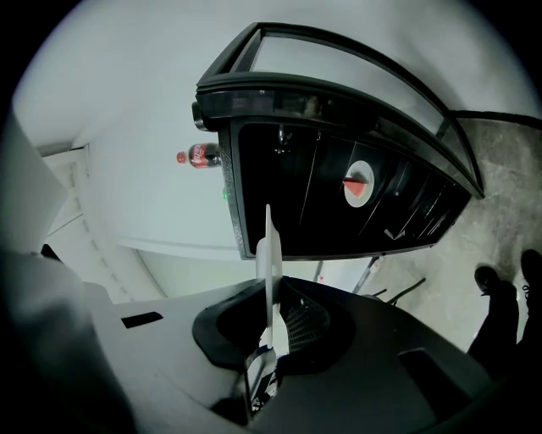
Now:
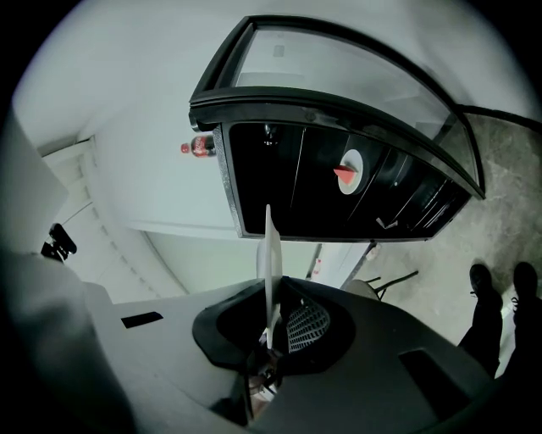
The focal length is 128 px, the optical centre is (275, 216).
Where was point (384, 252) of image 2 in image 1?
[388, 263]
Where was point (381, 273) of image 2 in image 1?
[387, 284]
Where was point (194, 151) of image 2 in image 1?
[192, 160]
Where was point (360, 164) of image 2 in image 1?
[370, 175]
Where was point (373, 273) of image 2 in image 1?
[378, 285]
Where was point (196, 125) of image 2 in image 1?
[200, 121]
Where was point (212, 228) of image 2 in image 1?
[208, 248]
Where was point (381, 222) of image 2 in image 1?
[390, 233]
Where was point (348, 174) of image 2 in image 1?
[358, 185]
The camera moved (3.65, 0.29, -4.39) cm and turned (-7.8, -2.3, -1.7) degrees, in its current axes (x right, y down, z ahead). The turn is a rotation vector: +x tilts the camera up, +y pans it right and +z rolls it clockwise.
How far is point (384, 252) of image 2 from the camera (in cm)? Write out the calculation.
Match in image 1: (388, 263)
Lens distortion: too large to triangulate
Estimated depth ≈ 85.0 cm
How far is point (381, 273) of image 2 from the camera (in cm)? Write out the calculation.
Match in image 1: (387, 284)
Lens distortion: too large to triangulate
Estimated depth ≈ 84.2 cm
